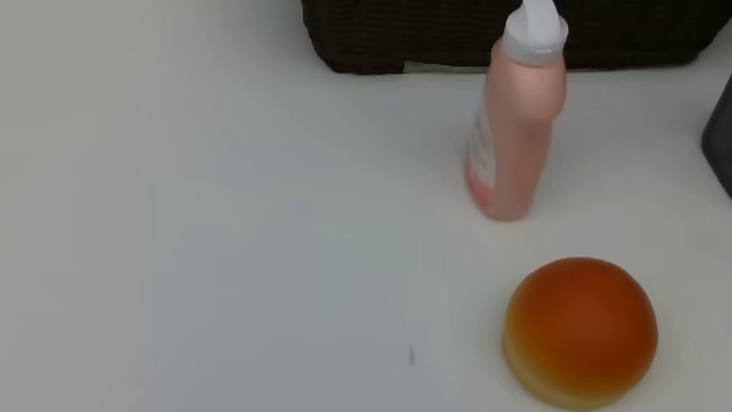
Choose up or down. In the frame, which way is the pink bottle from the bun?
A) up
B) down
A) up
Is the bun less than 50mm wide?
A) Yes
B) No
B) No
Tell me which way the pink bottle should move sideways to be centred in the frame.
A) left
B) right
A) left
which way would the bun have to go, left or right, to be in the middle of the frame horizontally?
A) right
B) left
B) left
